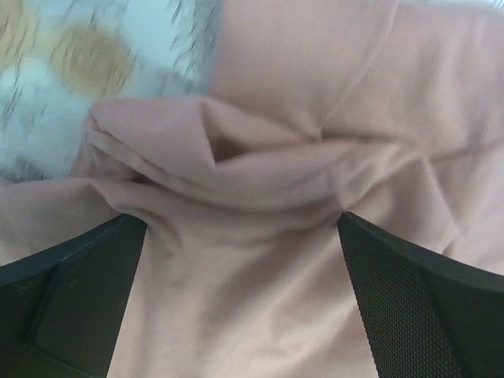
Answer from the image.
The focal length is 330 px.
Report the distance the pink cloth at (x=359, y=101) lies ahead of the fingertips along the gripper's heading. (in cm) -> about 3.2 cm
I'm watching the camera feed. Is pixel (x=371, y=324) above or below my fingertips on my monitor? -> below
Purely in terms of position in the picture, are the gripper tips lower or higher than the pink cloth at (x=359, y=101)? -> lower
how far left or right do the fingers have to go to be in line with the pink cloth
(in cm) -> right: 5.0 cm
